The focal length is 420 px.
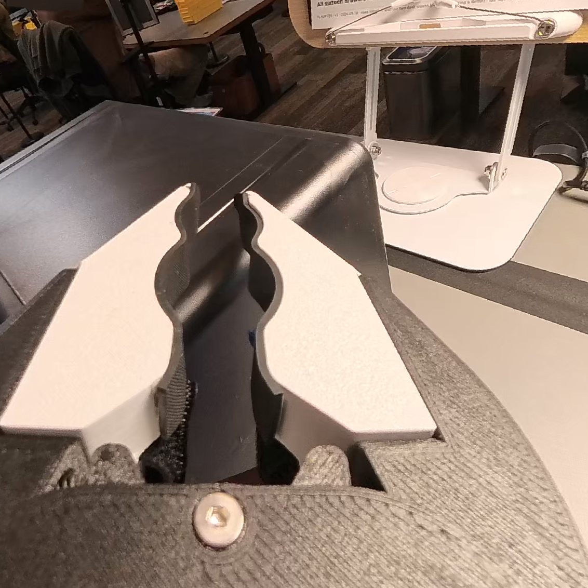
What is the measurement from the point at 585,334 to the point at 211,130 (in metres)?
0.296

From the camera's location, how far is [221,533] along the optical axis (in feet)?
0.189

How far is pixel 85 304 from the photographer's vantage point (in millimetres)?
81

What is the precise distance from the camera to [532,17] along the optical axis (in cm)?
31.4

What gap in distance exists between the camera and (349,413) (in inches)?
2.89

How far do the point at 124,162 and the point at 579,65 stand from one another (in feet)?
7.199

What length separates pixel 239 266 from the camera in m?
0.150

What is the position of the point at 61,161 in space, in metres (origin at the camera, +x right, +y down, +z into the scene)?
(-0.156, -0.088, 0.246)

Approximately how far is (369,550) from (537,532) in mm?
24

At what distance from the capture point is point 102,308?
0.265 feet

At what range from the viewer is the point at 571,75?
2.041 m

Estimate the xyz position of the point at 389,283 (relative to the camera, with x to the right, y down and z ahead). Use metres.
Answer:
(0.048, -0.008, 0.240)

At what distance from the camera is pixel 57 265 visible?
17.3 cm

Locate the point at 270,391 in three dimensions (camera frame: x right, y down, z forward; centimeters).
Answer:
(-0.5, 1.6, 7.5)

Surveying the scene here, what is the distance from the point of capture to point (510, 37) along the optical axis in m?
0.327
